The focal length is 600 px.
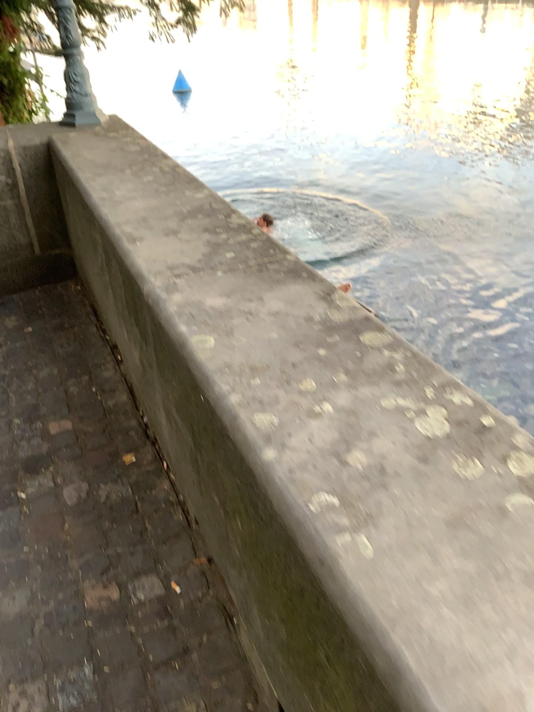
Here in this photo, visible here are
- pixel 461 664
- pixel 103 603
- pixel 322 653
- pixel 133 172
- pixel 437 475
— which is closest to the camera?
pixel 461 664

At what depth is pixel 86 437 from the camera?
7.16 feet

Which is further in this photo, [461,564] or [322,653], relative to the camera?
[322,653]

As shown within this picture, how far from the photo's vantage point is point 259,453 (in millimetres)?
983

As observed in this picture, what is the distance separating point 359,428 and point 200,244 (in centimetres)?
91

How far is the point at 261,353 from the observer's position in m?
1.23

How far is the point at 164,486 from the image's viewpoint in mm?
1916

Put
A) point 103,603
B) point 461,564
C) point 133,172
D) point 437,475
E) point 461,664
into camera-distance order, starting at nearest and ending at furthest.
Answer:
point 461,664, point 461,564, point 437,475, point 103,603, point 133,172

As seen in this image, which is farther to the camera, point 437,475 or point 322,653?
point 437,475

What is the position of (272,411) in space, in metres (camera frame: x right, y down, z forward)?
(0.01, 0.10, 1.06)

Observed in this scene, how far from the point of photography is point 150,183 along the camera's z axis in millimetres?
2266

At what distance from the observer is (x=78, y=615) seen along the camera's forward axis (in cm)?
155

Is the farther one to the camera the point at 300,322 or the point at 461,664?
the point at 300,322

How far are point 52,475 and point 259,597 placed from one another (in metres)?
1.11

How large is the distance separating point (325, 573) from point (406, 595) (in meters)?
0.11

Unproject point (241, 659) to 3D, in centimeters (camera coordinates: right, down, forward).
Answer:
(-6, 72, 141)

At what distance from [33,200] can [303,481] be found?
9.02ft

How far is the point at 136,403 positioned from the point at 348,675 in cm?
168

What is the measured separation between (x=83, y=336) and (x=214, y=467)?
184 cm

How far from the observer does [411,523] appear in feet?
2.75

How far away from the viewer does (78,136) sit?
9.80 feet

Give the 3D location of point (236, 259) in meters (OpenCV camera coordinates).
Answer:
(-0.09, -0.26, 1.64)

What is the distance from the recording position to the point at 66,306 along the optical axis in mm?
3154
